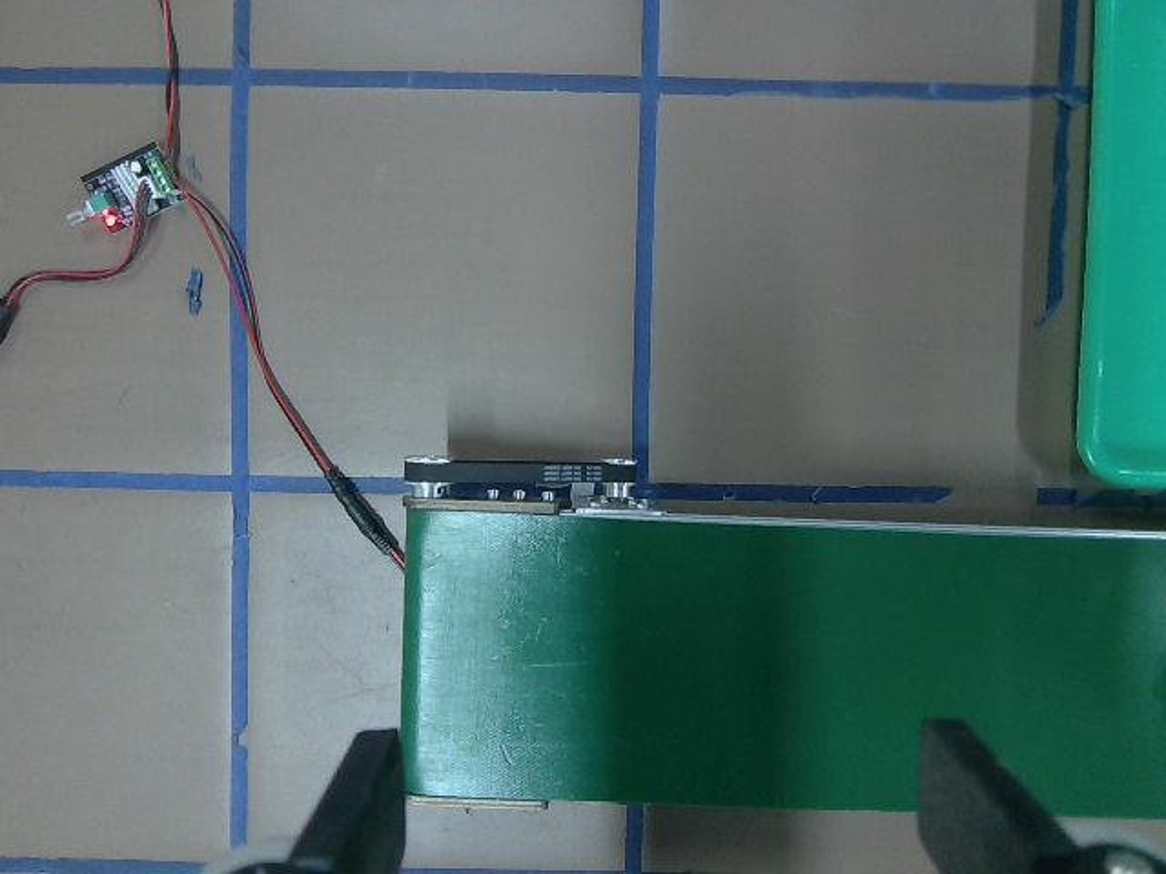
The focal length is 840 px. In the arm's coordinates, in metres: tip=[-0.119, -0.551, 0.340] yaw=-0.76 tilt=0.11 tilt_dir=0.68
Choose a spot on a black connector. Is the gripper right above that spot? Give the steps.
Black connector: at (350, 496)
Going straight down, the gripper lands at: (609, 551)
Offset right in the picture ≈ -0.151 m
Offset up in the picture ≈ 0.027 m
Picture right, in the arm's axes = (cos(yaw), sin(yaw)) = (cos(-0.76), sin(-0.76)) = (0.725, -0.689)
Picture up, in the arm's axes = (-sin(yaw), cos(yaw)) = (0.689, 0.725)
Move = offset right × picture right + offset up × picture up = -0.151 × (0.725, -0.689) + 0.027 × (0.689, 0.725) = (-0.091, 0.124) m
Target = tip + move = (-0.119, -0.551) + (-0.091, 0.124) = (-0.210, -0.427) m
Distance to move = √((-0.091)² + 0.124²) = 0.154 m
Lined up (within 0.02 m)? 0.154 ≥ 0.02, so no
